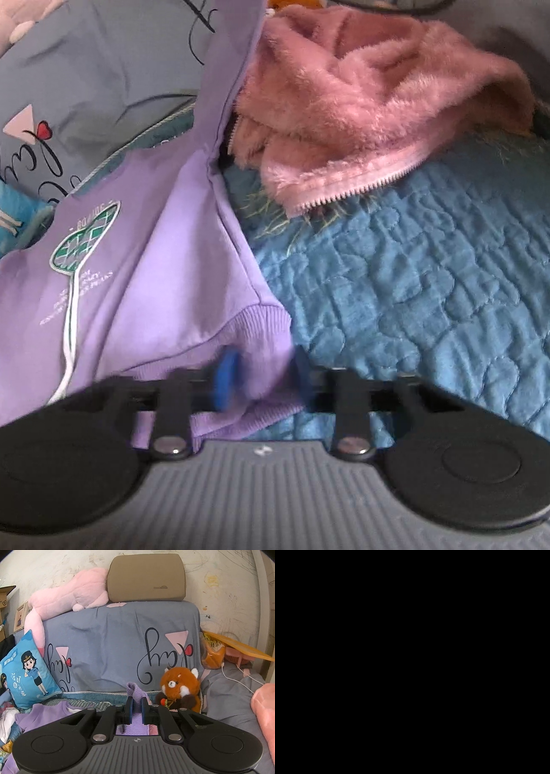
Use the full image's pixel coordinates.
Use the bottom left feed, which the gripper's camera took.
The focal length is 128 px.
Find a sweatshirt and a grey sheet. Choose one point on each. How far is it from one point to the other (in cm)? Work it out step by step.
Sweatshirt: at (50, 712), depth ~ 48.8 cm
Grey sheet: at (120, 646), depth ~ 55.8 cm
Difference in the image plane ~ 46.3 cm
Depth difference = 55.8 - 48.8 = 7.0 cm
Total distance = sqrt(difference in the image plane**2 + depth difference**2) = sqrt(46.3**2 + 7.0**2) = 46.8 cm
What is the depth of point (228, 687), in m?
0.352
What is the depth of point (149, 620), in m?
0.517
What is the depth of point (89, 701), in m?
0.595
